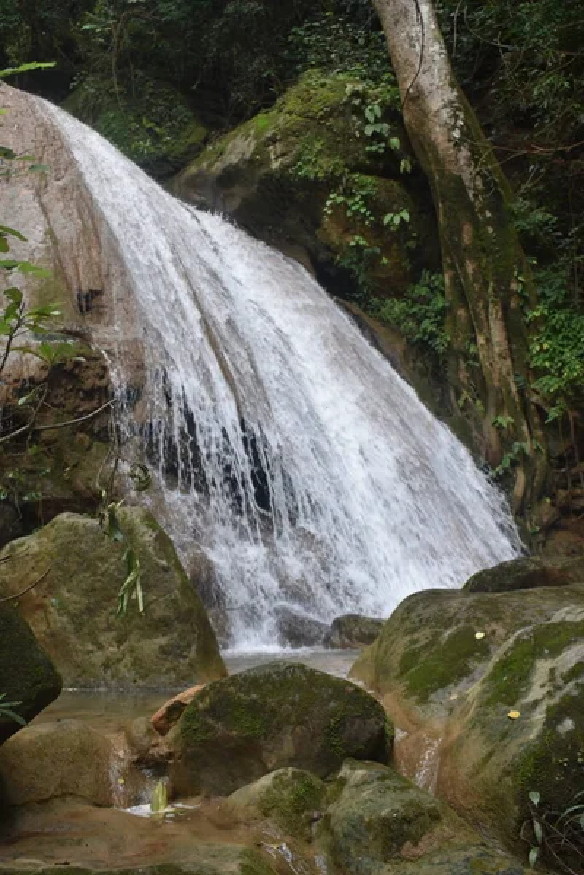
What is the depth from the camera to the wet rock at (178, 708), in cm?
376.0
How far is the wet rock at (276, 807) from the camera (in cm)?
302.3
